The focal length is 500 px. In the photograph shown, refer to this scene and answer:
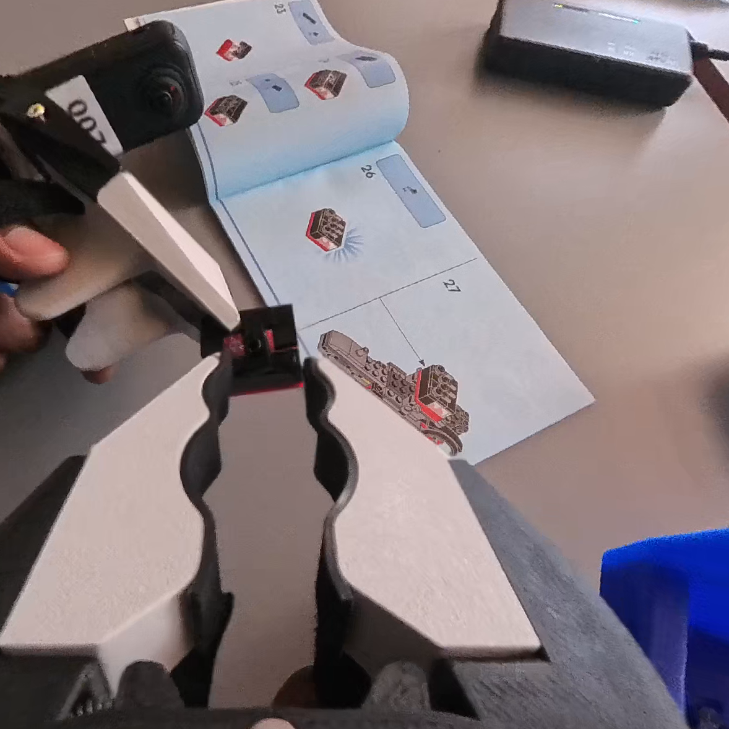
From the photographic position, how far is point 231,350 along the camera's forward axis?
16.0 centimetres

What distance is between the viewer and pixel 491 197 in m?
0.33

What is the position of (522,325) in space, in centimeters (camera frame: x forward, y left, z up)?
(28.9, -7.9, 1.9)

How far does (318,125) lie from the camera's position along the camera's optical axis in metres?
0.29

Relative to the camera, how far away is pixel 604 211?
0.34 metres

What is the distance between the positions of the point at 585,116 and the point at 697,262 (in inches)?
4.89

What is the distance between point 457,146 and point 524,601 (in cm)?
32.3

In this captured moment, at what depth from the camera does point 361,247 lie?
0.29 meters

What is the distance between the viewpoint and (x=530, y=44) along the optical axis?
37.0cm

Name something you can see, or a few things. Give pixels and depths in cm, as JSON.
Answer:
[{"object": "open booklet", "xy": [323, 200], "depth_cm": 30.3}, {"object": "black box", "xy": [586, 49], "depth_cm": 37.5}]

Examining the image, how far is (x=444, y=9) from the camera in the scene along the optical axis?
1.346 feet

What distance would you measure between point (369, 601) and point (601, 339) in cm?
26.2

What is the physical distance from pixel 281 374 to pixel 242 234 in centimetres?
14.7

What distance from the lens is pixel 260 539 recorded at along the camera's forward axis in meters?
0.21

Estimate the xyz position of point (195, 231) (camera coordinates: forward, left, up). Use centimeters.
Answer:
(27.7, 9.9, 7.5)
